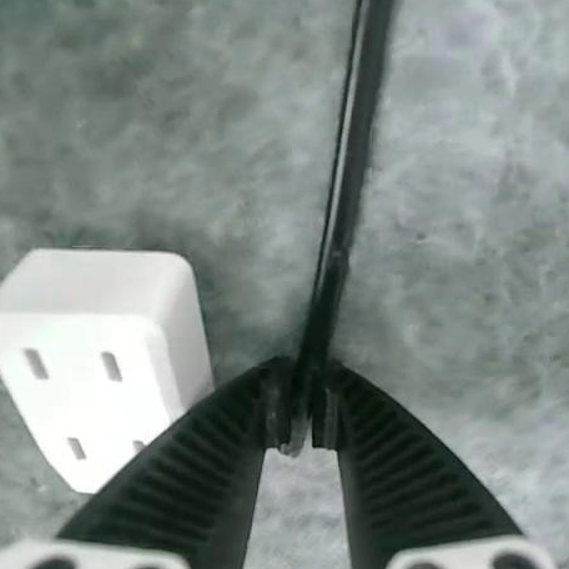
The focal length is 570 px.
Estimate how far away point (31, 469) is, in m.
0.147
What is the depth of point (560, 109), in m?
0.097
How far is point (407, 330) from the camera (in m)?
0.121
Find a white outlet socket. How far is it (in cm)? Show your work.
Location: (96, 361)
Opposite edges: (19, 410), (187, 263)
Size in pixels = sqrt((187 - 19)^2 + (410 - 263)^2) = 223 px
True size: about 4.4 cm
Distance = focal length * true size / size in pixels = 570 * 4.4 / 223 = 11.2 cm
